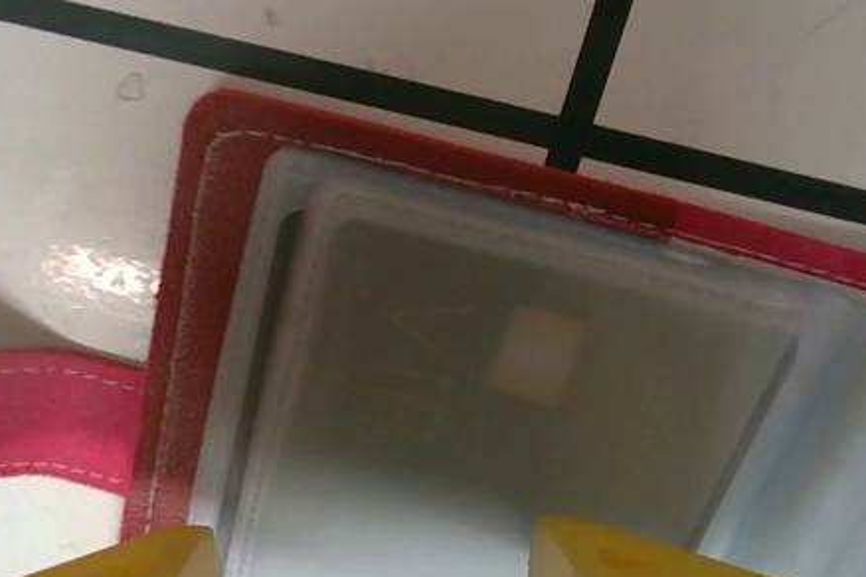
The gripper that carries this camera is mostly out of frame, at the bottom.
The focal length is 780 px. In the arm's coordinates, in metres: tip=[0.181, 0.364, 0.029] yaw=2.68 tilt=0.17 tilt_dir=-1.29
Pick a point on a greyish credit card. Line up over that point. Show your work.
Greyish credit card: pixel (515, 390)
Where the gripper would land: (379, 521)
Offset right in the picture ≈ 0.016 m
Offset up in the picture ≈ 0.019 m
Picture right, in the arm's axes = (cos(yaw), sin(yaw)) = (cos(2.68), sin(2.68)) = (-0.895, 0.445)
Picture up, in the arm's axes = (-sin(yaw), cos(yaw)) = (-0.445, -0.895)
Move = offset right · picture right + offset up · picture up = 0.016 · (-0.895, 0.445) + 0.019 · (-0.445, -0.895) = (-0.023, -0.010) m
Goal = tip + move = (0.181, 0.364) + (-0.023, -0.010) = (0.158, 0.354) m
Distance to move = √((-0.023)² + (-0.010)²) = 0.025 m
Lined up to begin with (within 0.02 m)? 0.025 ≥ 0.02, so no
